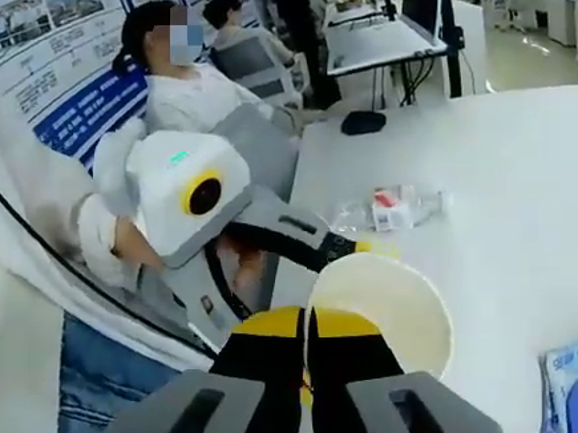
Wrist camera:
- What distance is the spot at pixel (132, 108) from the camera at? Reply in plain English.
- Around 149.4 centimetres.
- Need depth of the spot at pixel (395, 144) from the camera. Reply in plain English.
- Roughly 51.3 centimetres from the viewpoint.
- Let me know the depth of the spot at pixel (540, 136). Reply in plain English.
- 36.9 centimetres, roughly.
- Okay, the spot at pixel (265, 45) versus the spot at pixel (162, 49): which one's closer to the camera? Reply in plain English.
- the spot at pixel (162, 49)
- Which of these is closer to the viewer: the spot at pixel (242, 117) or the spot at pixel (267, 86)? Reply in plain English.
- It's the spot at pixel (242, 117).
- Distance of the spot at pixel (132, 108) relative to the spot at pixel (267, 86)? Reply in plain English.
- 91.7 centimetres
